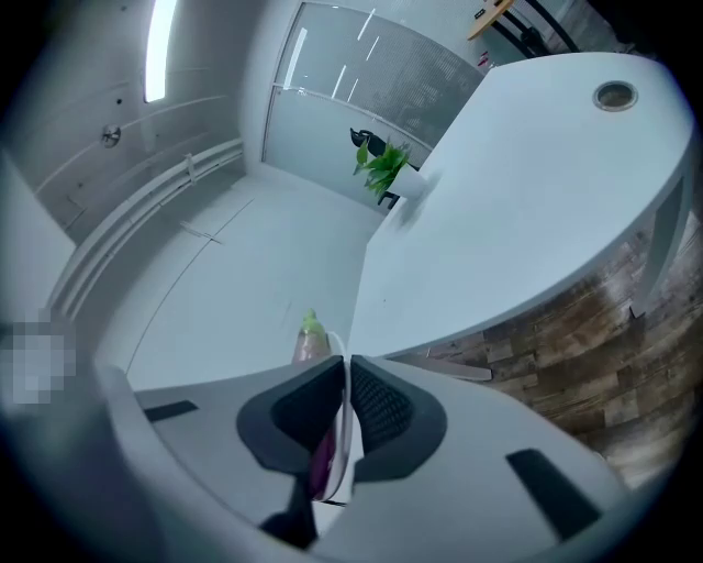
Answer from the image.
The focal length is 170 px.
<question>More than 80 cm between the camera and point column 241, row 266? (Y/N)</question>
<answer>Y</answer>
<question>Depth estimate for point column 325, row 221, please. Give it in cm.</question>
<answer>about 203.5 cm</answer>
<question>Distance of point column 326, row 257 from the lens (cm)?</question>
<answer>about 178.3 cm</answer>
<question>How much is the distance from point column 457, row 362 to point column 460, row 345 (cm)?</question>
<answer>about 10.4 cm</answer>
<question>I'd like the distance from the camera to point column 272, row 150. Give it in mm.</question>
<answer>about 1755 mm</answer>
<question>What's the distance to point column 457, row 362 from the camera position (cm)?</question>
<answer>about 85.2 cm</answer>
